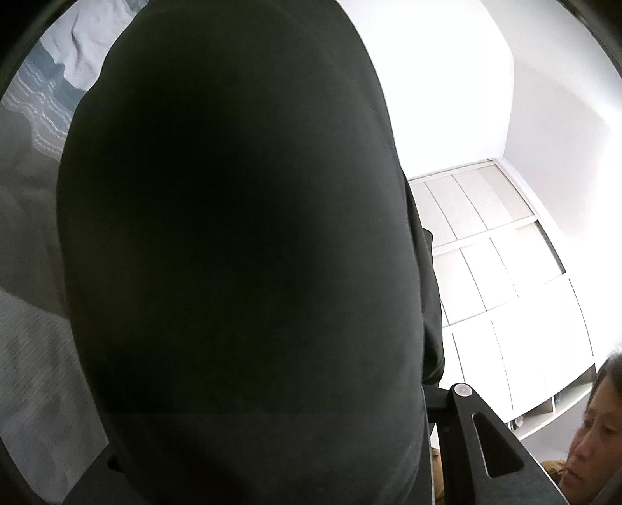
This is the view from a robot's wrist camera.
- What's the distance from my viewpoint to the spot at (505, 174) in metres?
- 1.53 m
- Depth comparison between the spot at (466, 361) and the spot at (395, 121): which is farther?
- The spot at (395, 121)
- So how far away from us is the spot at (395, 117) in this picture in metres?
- 1.51 m
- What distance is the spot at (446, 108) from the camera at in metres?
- 1.40 m
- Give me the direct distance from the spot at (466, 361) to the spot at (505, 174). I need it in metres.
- 1.67 m
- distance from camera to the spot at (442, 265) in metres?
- 1.48 m
